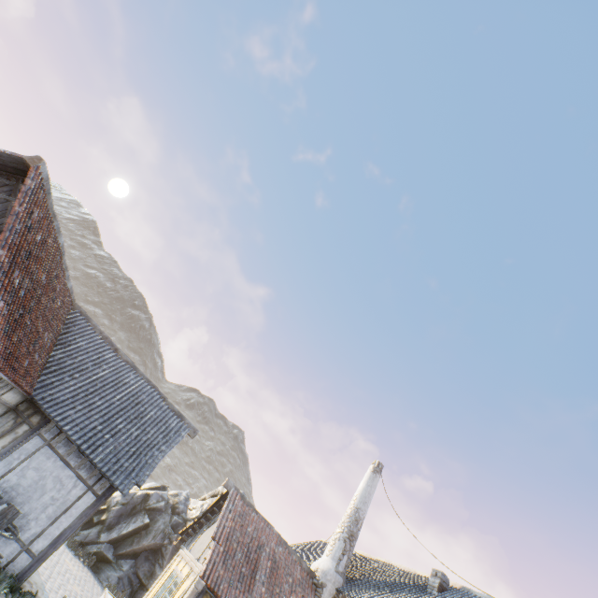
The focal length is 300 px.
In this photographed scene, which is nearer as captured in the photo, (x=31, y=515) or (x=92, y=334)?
(x=31, y=515)

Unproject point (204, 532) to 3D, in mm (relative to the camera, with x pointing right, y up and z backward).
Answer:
(-4118, -10124, -12984)

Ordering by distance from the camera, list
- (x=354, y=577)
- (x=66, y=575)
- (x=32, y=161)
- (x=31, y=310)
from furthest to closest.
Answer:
(x=354, y=577) → (x=66, y=575) → (x=31, y=310) → (x=32, y=161)

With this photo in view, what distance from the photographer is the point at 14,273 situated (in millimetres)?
6418

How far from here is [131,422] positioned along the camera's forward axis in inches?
436

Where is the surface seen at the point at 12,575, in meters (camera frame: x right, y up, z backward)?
(-7.55, -7.28, -7.88)

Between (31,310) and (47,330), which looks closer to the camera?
(31,310)

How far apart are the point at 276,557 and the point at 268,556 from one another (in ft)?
1.86

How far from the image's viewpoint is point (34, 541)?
27.8ft

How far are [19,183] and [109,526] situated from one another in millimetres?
18038

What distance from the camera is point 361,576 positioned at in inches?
572

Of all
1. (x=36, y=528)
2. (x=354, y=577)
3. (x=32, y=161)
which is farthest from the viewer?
(x=354, y=577)

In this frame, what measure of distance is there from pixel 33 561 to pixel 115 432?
3524 mm

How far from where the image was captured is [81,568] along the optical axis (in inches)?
534

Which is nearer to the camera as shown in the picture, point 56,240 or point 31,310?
point 31,310

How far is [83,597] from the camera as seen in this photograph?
11305 mm

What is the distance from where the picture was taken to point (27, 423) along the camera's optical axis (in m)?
9.45

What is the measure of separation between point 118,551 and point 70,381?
11.6m

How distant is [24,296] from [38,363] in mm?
3270

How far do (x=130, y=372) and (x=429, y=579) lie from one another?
15.7 metres

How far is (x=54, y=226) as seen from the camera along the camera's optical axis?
340 inches

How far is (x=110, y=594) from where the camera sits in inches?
424

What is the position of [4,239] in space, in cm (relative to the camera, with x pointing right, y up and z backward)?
(-581, 117, -589)
